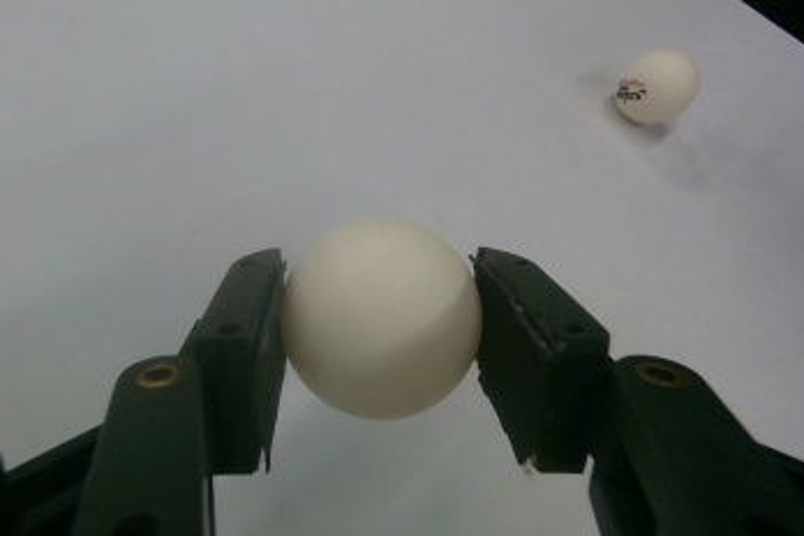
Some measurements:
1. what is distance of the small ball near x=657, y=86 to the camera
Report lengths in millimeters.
The depth is 267 millimeters.
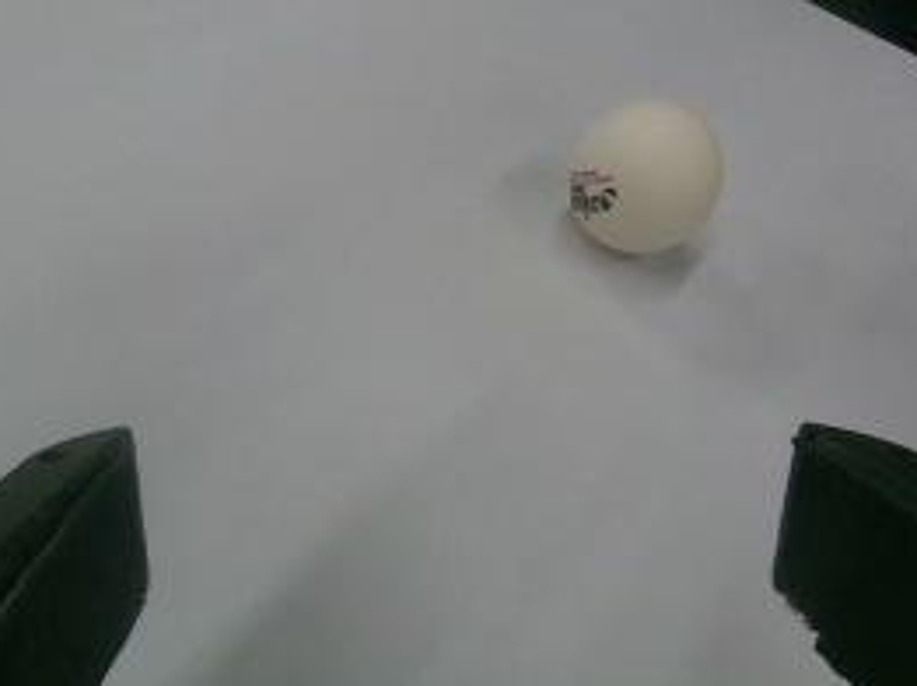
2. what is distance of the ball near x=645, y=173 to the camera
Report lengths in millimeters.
The depth is 190 millimeters.
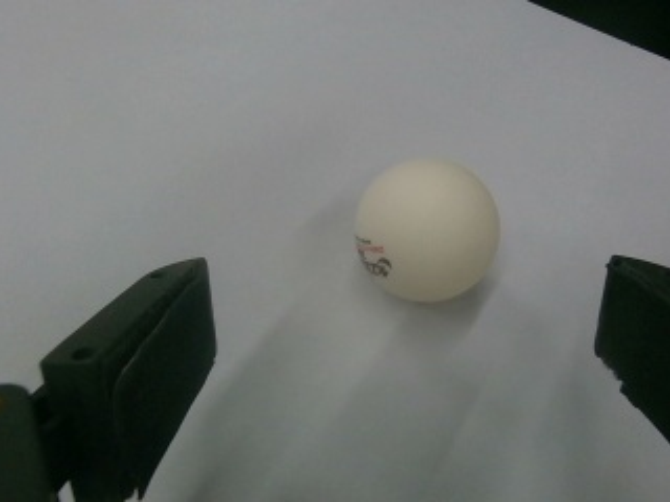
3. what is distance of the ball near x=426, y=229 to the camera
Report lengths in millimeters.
The depth is 113 millimeters.
